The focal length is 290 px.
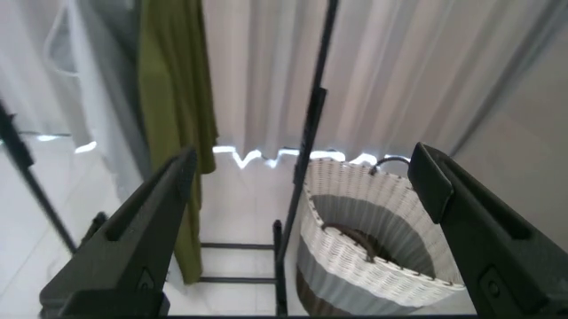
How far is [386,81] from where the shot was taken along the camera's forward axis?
4.493ft

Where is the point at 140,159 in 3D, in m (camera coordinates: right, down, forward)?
(-0.247, 0.002, 0.499)

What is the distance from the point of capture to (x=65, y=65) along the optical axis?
1.375 ft

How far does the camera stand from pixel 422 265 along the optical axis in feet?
2.891

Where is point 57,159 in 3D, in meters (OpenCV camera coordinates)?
(-1.070, 0.005, 1.346)

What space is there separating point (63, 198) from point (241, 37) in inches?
39.67

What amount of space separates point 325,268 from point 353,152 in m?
1.004

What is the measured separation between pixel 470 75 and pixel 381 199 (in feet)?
2.852

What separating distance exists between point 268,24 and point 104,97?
2.946 feet

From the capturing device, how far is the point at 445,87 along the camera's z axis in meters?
1.401

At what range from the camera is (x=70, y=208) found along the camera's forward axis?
3.785 ft

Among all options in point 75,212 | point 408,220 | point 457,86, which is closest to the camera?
point 408,220

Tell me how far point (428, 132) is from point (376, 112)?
0.344 meters

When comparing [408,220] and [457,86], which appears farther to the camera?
[457,86]

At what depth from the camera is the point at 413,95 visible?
4.638 feet

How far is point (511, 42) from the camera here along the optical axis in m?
1.263

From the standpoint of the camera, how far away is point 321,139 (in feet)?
5.330

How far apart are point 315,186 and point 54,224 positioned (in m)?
0.827

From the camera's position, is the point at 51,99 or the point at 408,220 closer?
the point at 408,220

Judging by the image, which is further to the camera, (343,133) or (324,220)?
(343,133)

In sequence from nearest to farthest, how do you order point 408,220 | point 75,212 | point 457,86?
point 408,220, point 75,212, point 457,86

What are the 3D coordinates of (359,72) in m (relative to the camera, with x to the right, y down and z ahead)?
(0.364, -0.408, 1.341)

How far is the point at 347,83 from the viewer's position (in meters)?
1.384
